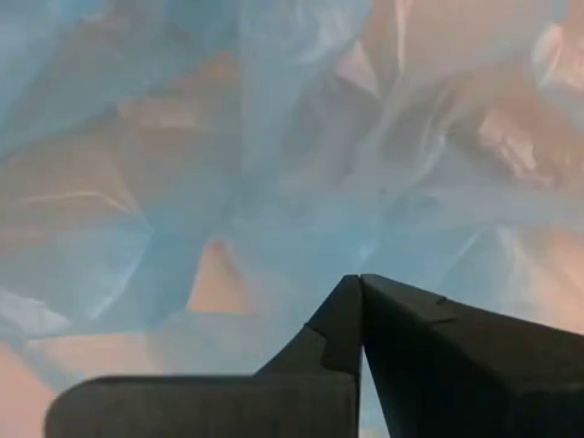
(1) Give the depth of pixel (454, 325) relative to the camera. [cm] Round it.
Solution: 6 centimeters
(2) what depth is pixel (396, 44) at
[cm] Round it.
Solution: 20 centimeters
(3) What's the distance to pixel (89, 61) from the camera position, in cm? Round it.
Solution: 22 centimeters
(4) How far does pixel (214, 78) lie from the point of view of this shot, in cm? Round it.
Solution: 22 centimeters
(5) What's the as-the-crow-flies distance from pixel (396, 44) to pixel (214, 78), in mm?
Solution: 98 millimeters
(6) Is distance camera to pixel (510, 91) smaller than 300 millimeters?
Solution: Yes
